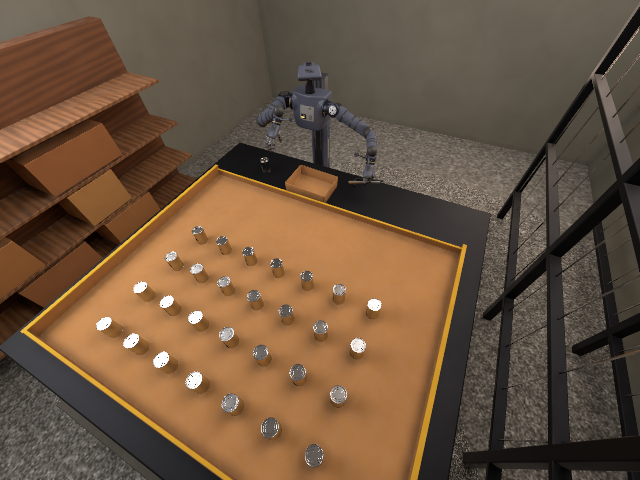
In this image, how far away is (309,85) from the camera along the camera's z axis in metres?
2.113

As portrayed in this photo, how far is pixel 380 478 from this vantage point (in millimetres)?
1076

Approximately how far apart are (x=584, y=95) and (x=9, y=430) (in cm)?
442.6

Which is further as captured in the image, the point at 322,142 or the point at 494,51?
the point at 494,51

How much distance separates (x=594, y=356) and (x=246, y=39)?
4.945 meters

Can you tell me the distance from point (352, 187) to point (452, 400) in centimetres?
147.5

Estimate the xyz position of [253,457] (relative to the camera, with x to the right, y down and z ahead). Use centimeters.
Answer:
(-26.7, 87.4, 112.5)

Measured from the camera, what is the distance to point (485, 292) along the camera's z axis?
2.356 meters

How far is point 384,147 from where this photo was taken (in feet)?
12.205

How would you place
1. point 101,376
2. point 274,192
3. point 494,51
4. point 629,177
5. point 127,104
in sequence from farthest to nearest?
point 494,51 → point 127,104 → point 274,192 → point 101,376 → point 629,177

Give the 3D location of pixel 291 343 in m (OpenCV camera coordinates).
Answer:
(-0.143, 0.520, 1.406)

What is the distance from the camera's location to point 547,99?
310.6cm

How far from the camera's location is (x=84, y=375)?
1.256 metres

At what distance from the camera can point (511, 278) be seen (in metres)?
2.020

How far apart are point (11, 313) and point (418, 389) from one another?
2.921m

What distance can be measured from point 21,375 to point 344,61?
4.559 meters

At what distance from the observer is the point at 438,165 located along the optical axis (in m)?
3.452

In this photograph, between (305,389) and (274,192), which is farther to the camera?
(274,192)

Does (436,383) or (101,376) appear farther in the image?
(101,376)

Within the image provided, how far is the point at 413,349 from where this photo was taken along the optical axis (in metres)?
1.375

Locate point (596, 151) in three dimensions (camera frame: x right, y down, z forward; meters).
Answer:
(3.204, -1.026, 3.242)

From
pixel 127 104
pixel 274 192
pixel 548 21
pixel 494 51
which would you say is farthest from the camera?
pixel 494 51

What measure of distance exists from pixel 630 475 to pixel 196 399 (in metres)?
2.087
